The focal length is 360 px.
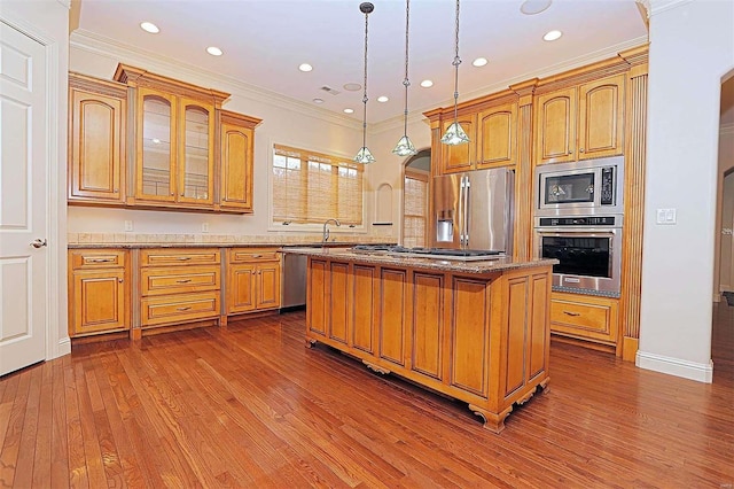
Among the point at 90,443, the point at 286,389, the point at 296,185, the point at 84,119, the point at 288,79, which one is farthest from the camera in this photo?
the point at 296,185

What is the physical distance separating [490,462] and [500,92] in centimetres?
374

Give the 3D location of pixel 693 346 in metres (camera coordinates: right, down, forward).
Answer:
(2.40, 0.75, 2.65)

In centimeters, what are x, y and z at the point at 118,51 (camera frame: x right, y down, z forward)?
(-263, -205, 382)

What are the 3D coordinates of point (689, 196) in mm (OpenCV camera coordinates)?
(2385, -352, 2662)

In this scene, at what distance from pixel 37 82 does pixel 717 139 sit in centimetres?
504

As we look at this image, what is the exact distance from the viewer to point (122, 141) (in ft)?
11.6

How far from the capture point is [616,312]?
322 centimetres

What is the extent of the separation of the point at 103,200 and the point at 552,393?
4.17 metres

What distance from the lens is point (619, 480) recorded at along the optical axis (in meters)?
1.54

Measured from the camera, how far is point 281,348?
327 centimetres

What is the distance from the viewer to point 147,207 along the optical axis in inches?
151

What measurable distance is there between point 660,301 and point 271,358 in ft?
10.3

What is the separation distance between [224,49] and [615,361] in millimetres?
4825

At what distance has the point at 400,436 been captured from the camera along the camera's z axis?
6.13 ft

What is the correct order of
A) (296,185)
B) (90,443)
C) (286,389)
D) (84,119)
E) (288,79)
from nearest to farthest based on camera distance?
(90,443) → (286,389) → (84,119) → (288,79) → (296,185)

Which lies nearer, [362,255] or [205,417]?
[205,417]

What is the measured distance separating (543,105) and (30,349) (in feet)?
16.5

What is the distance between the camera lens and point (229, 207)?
14.3ft

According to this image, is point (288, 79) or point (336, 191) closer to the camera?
point (288, 79)

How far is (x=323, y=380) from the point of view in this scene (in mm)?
2568

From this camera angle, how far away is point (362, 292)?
8.93 ft

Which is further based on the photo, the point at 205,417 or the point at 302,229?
the point at 302,229
